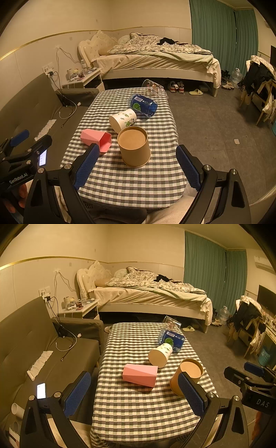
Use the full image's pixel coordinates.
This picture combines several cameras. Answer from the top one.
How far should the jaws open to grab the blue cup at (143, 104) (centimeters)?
Approx. 6.9 centimeters

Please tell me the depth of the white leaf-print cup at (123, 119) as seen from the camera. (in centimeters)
Approx. 34.4 centimeters

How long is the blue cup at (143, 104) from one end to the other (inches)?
Approx. 4.8 inches

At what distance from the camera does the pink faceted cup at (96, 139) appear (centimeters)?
Approx. 28.3 centimeters

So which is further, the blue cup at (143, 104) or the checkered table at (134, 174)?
The blue cup

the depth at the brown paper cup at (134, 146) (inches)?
Approx. 9.3 inches

